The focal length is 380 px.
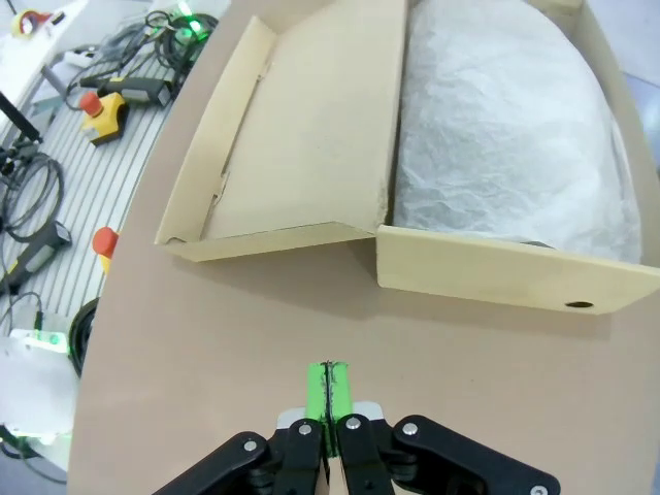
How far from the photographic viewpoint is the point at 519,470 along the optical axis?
72 mm

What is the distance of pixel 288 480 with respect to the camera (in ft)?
0.26

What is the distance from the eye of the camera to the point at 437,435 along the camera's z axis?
0.09m

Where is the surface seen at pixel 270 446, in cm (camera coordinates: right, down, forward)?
(-1.4, 5.1, 9.4)

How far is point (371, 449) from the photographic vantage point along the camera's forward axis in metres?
0.09

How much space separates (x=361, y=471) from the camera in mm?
79

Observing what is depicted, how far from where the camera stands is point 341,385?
120 millimetres

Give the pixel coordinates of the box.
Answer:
[495, 166]

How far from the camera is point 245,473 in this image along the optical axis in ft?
0.28

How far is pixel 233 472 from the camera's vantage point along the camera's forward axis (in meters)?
0.08
